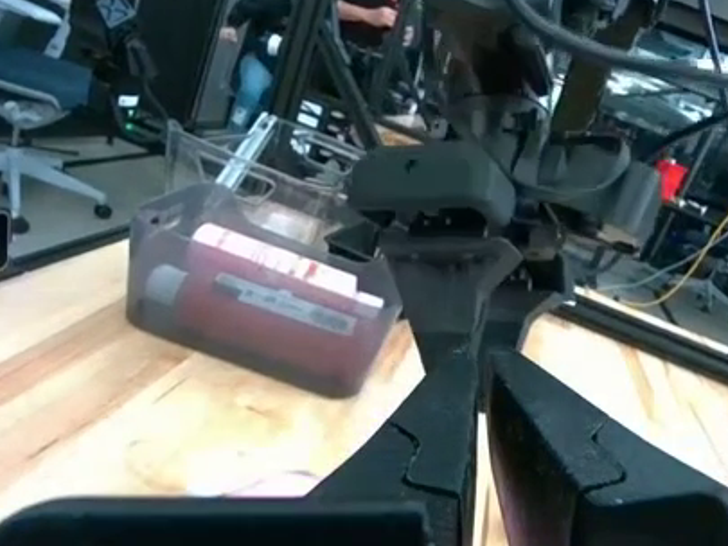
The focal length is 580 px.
Of the spot at pixel column 304, row 489 and the spot at pixel column 78, row 128, the one sitting further away is the spot at pixel column 78, row 128.
Looking at the spot at pixel column 523, row 318 and the spot at pixel column 639, row 523, the one further back is the spot at pixel column 523, row 318.
The distance from the spot at pixel column 177, row 370 to the spot at pixel column 304, row 489 is 12cm.
Between the spot at pixel column 139, row 462 and the spot at pixel column 177, row 370, the greater distance from the camera belongs to the spot at pixel column 177, row 370.
